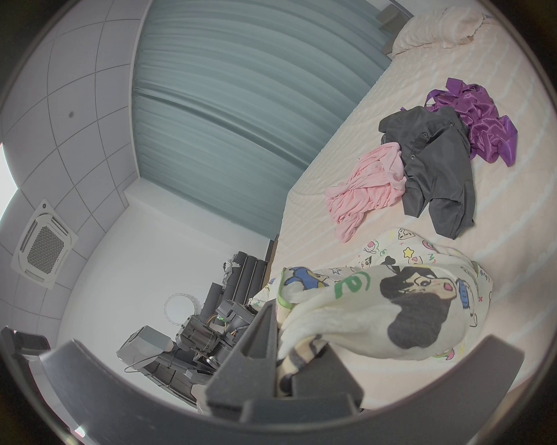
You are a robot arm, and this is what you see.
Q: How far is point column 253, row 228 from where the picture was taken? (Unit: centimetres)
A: Depth: 265.2 centimetres.
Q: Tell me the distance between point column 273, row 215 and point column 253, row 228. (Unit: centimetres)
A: Estimated: 50.9 centimetres.
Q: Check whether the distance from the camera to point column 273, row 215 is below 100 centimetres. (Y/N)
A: N
